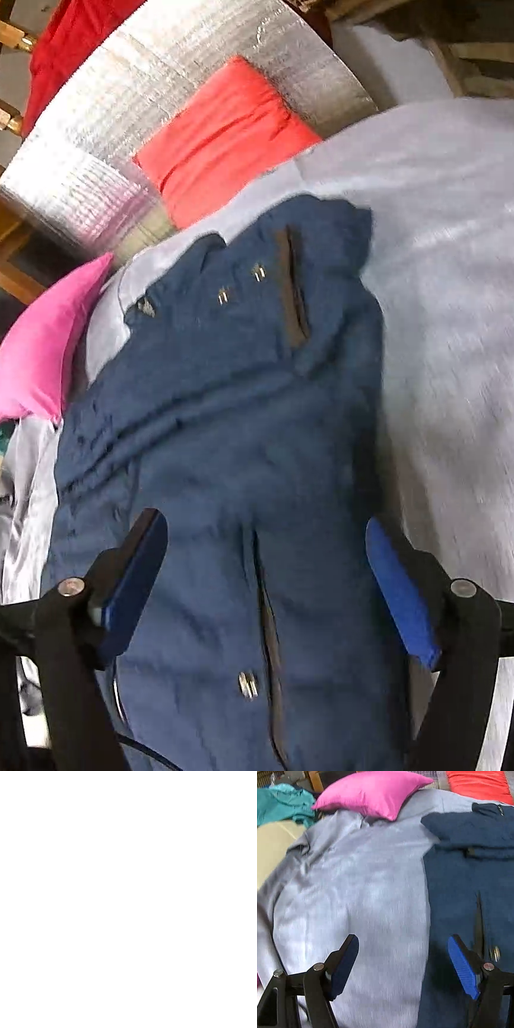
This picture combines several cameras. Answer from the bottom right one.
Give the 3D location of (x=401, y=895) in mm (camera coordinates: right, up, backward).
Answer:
(23, 6, -224)

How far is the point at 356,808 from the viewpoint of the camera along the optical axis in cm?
43.9

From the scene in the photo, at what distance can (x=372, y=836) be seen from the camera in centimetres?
40.3

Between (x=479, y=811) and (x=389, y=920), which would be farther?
(x=479, y=811)

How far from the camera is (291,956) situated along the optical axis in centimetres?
21.5

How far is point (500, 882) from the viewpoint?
16.7 centimetres

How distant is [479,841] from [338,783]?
53.6 centimetres

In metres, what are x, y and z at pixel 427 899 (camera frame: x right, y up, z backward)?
(0.059, 0.000, -0.205)

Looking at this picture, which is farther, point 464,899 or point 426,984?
point 464,899

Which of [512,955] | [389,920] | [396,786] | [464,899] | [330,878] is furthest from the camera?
[396,786]

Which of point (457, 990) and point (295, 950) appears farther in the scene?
point (295, 950)

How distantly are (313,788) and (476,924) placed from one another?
1153 mm

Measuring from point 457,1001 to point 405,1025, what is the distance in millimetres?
62

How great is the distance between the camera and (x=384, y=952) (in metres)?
0.176

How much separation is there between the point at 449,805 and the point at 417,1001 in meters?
0.604

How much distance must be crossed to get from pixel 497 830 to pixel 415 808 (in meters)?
0.357

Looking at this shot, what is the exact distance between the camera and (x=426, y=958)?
0.156 meters

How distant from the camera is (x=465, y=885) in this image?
0.181 metres

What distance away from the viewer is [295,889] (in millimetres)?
324

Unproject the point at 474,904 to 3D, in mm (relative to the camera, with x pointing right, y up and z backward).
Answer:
(105, -6, -156)

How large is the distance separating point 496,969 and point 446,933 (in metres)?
0.088

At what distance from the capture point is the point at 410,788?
1.385 feet

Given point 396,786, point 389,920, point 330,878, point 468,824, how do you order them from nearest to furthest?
point 389,920 < point 468,824 < point 330,878 < point 396,786
